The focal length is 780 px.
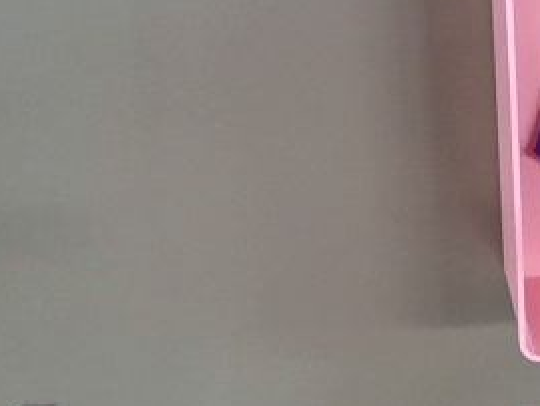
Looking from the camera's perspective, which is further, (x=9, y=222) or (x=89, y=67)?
(x=9, y=222)

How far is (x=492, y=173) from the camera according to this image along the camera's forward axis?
22.13 inches

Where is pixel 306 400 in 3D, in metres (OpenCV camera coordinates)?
(0.031, 0.160, 0.644)

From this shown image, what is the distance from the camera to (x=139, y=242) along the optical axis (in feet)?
1.990

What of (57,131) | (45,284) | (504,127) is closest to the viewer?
(504,127)

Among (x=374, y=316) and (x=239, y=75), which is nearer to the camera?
(x=239, y=75)

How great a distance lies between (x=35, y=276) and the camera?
2.051 feet

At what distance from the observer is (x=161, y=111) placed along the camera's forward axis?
0.568 metres

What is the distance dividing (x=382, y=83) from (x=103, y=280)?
0.263 m

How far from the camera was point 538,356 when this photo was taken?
499 millimetres

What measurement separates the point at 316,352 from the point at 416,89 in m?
0.226

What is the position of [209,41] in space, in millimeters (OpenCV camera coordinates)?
(-42, -114, 546)

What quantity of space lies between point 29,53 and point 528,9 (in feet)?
1.158

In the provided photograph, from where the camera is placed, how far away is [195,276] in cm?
61.2

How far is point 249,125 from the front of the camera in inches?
22.26

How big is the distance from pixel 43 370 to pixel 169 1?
0.317 meters

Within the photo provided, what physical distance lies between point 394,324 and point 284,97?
20.0cm

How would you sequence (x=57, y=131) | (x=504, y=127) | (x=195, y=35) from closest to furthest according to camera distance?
(x=504, y=127)
(x=195, y=35)
(x=57, y=131)

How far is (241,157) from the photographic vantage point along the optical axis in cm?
57.5

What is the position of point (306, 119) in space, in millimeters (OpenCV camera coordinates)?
(27, -61, 560)

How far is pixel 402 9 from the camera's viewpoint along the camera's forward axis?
0.526 metres

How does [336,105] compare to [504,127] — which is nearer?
[504,127]

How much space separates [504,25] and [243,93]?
7.75 inches
